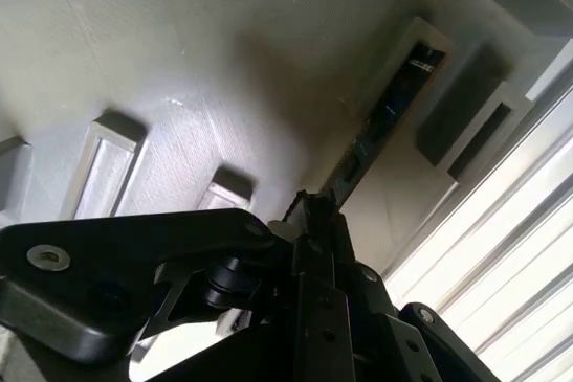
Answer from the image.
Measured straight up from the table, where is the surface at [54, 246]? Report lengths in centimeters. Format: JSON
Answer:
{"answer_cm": 9.7}
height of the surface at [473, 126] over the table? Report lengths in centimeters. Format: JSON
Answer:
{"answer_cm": 2.0}
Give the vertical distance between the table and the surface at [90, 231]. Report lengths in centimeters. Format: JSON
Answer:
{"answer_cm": 8.9}
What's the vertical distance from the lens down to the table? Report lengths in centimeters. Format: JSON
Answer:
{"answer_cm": 16.3}
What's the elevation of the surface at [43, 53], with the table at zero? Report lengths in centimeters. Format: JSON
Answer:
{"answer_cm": 0.0}
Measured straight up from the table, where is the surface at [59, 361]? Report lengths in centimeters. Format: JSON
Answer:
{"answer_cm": 11.3}
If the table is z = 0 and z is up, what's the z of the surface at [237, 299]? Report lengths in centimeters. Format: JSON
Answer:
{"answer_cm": 7.6}
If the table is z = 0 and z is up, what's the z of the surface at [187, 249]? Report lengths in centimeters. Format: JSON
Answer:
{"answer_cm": 8.3}
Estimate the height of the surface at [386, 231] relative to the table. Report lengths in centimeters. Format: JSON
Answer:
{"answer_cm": 0.0}
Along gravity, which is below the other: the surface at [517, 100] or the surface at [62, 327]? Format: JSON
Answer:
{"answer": "surface at [517, 100]"}
